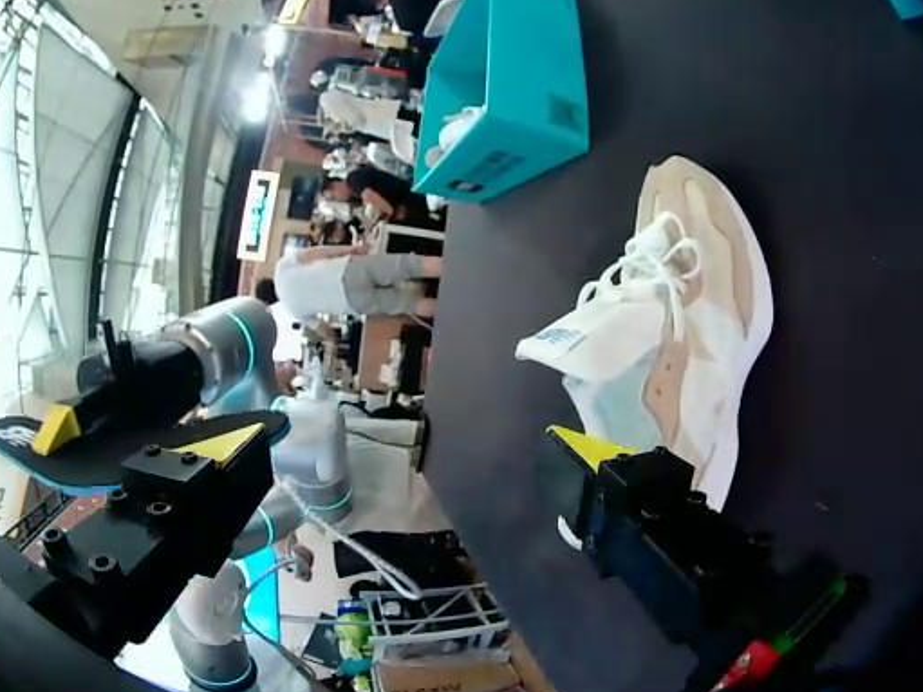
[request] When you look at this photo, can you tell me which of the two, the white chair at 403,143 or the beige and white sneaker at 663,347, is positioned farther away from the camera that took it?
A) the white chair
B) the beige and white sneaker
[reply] A
